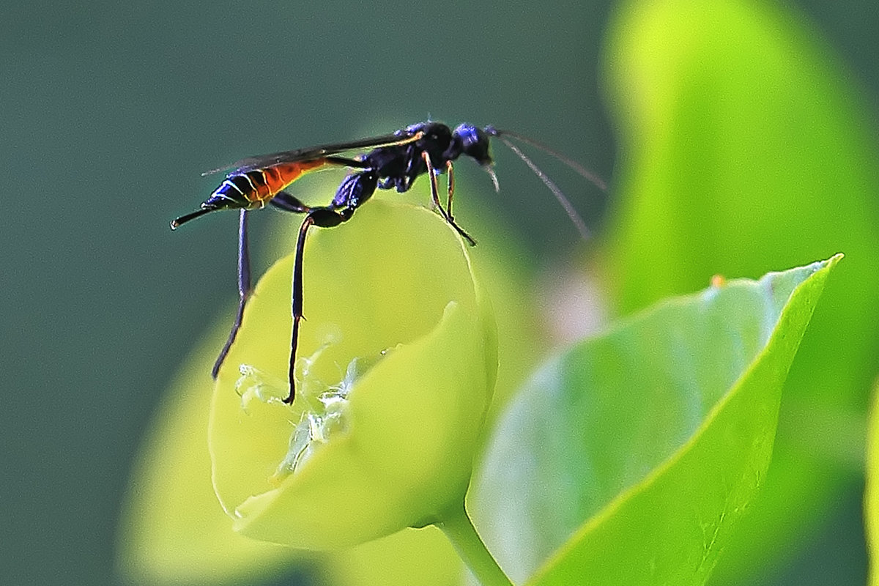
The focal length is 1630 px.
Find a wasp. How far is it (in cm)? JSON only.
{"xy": [357, 188], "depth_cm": 4.5}
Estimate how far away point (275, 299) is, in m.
0.040
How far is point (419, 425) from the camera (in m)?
0.035
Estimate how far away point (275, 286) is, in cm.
4.0
